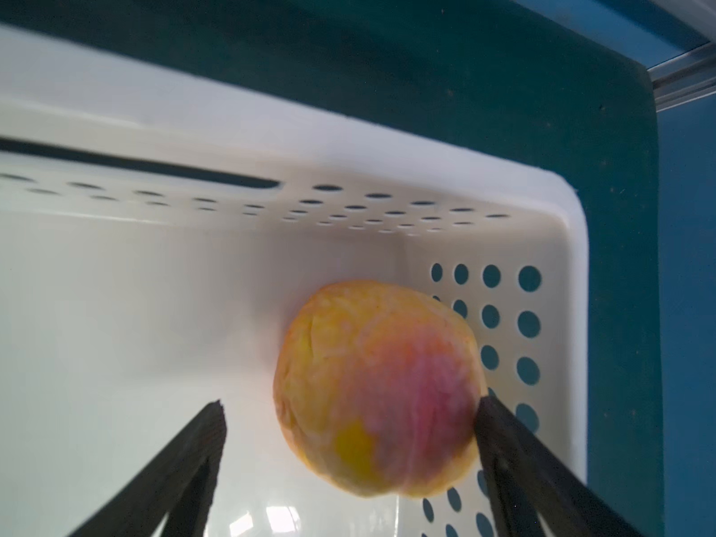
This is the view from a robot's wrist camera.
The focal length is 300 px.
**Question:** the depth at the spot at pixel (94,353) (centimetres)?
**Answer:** 10.8 cm

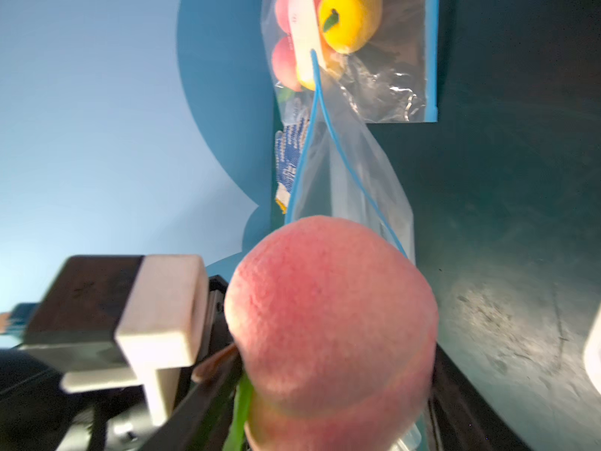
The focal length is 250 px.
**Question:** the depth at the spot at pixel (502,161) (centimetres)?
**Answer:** 19.3 cm

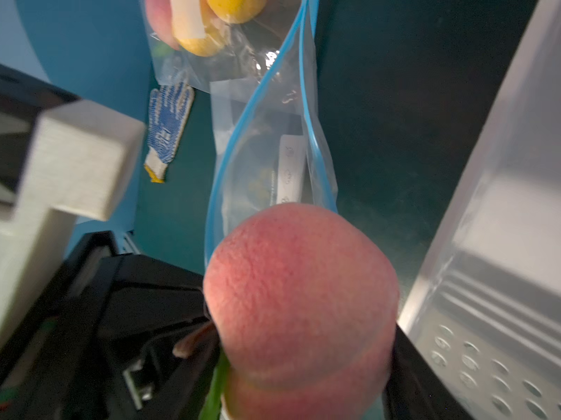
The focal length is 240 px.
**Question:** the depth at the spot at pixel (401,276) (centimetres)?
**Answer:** 19.3 cm

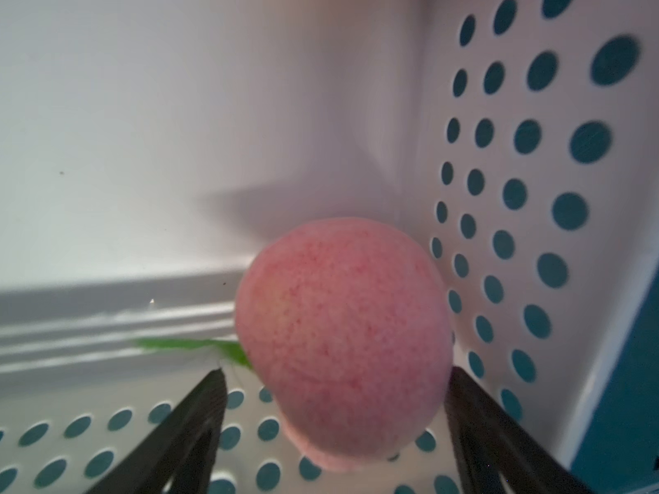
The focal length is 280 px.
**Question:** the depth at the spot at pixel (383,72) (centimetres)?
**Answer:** 10.5 cm

